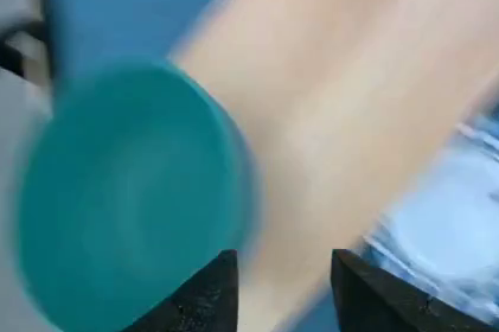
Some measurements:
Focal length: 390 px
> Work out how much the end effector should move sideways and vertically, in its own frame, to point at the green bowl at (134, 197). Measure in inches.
Go 3.7 inches left and 1.4 inches down.
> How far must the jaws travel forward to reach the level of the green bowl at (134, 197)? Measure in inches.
Something like 6.4 inches.
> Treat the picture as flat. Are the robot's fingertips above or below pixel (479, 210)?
The robot's fingertips appear below pixel (479, 210) in the picture.
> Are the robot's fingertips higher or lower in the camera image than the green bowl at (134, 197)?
The robot's fingertips are lower in the camera image.
